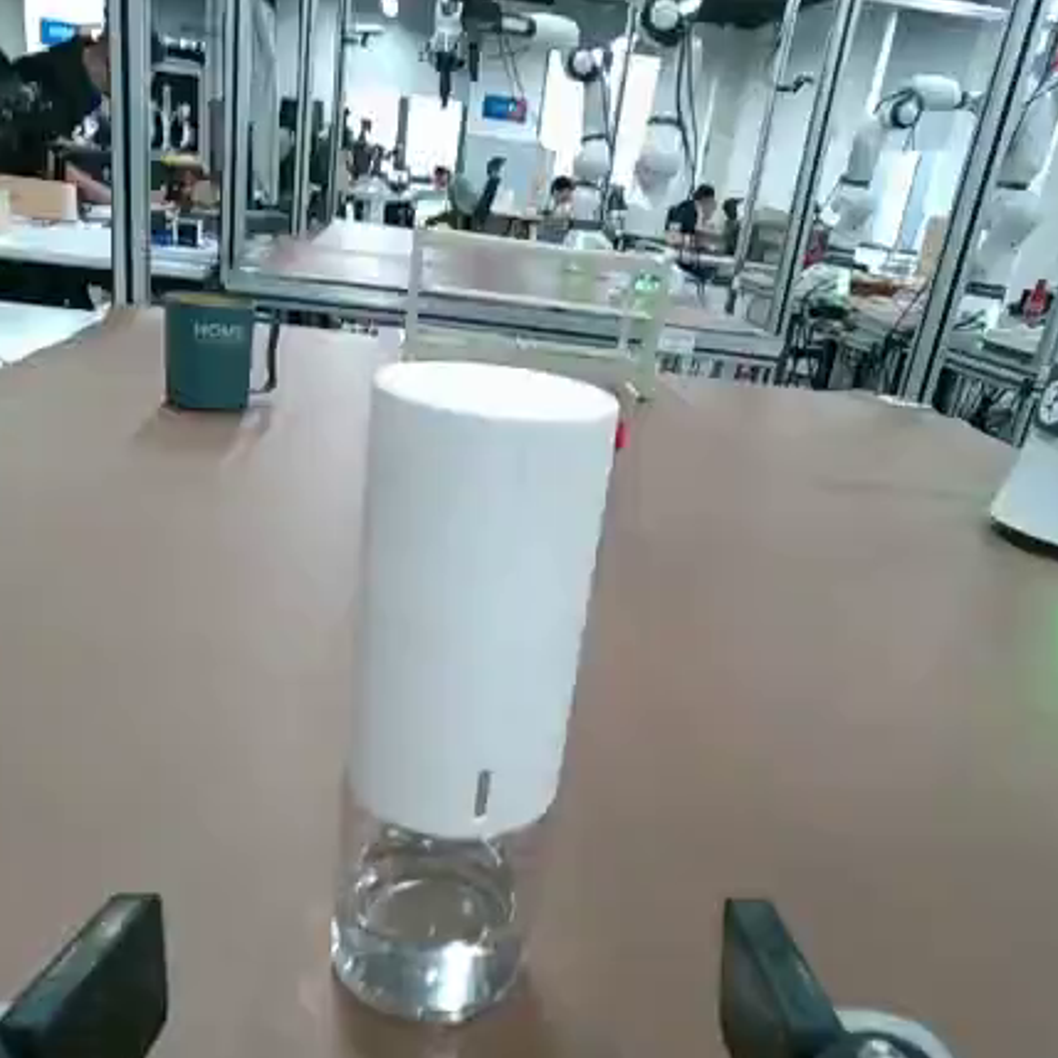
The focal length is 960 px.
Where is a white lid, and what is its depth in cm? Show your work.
Position in the image: (480, 611)
Opposite edges: (460, 837), (498, 366)
Size in the image = sqrt((498 - 460)^2 + (837 - 366)^2) = 473 px
Actual size: about 12.5 cm
Depth = focal length * actual size / size in the image = 960 * 12.5 / 473 = 25.4 cm
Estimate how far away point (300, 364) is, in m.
1.171
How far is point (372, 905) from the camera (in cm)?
27.8
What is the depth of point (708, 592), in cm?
64.0
